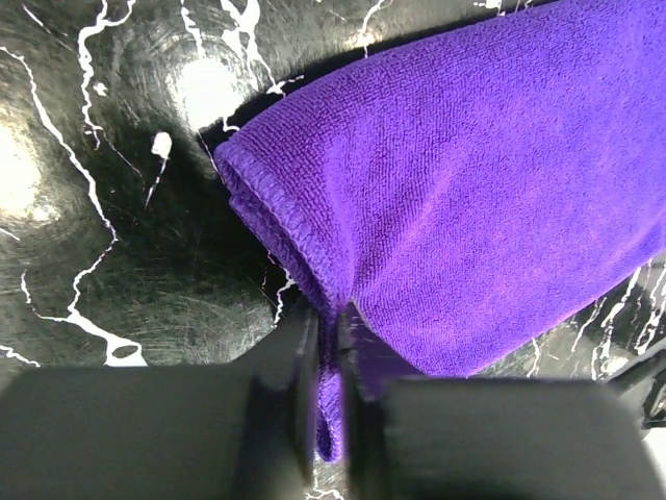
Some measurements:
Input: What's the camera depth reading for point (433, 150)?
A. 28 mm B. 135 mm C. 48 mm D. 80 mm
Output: B. 135 mm
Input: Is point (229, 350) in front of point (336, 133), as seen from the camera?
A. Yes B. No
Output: B. No
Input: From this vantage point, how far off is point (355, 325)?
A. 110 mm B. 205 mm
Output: A. 110 mm
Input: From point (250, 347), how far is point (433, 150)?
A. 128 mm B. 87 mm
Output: B. 87 mm
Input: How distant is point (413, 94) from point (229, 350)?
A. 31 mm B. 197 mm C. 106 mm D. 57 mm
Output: C. 106 mm
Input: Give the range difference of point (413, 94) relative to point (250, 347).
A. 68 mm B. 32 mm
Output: B. 32 mm
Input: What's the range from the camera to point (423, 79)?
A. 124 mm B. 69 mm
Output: A. 124 mm
